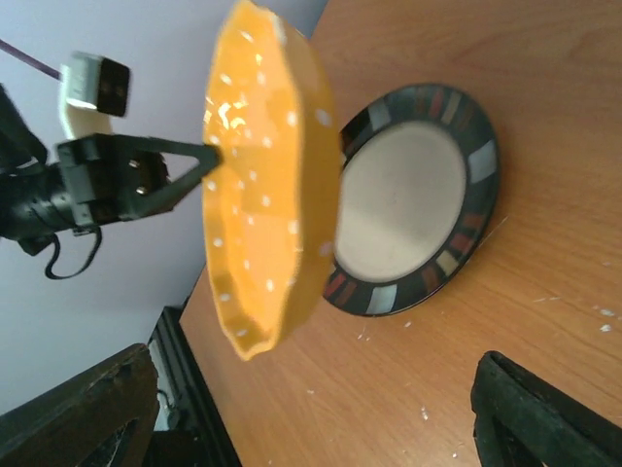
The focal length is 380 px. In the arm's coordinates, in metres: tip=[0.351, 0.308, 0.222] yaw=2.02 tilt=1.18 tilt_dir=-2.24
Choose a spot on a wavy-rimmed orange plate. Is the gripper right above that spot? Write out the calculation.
Wavy-rimmed orange plate: pixel (270, 197)
Going straight down, the gripper lands at: (579, 403)
Gap right in the image ≈ -0.081 m
Gap up in the image ≈ 0.107 m
Image right, in the arm's axes = (cos(yaw), sin(yaw)) = (cos(2.02), sin(2.02)) = (-0.434, 0.901)
Image up, in the arm's axes = (-sin(yaw), cos(yaw)) = (-0.901, -0.434)
Move = gap right × image right + gap up × image up = -0.081 × (-0.434, 0.901) + 0.107 × (-0.901, -0.434) = (-0.061, -0.119) m
New position = tip + move = (0.351, 0.308) + (-0.061, -0.119) = (0.290, 0.189) m
Distance to move = √((-0.061)² + (-0.119)²) = 0.134 m
Lined up (within 0.02 m)? 0.134 ≥ 0.02, so no
